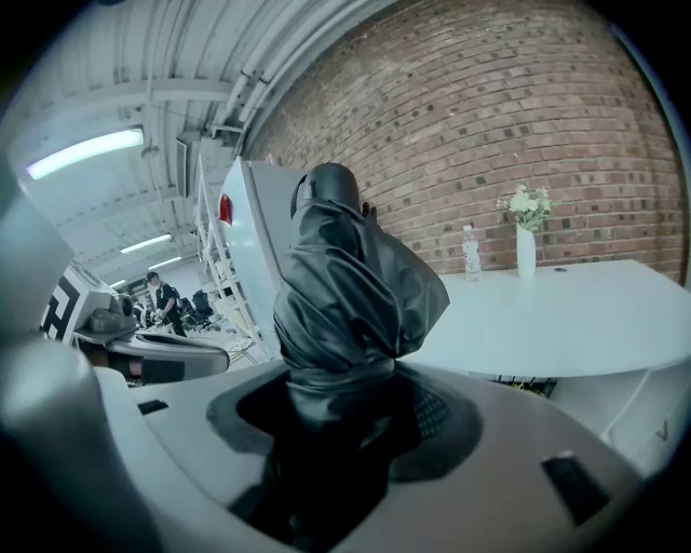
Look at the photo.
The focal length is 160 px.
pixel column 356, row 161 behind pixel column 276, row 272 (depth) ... 6.7 inches.
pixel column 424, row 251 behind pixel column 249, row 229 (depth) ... 6.8 inches.
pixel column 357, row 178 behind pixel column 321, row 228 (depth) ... 30.0 inches.
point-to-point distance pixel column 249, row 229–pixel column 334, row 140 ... 30.8 inches.
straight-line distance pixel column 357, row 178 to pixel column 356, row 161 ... 4.1 inches.
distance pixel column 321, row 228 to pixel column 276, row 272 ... 24.2 inches.
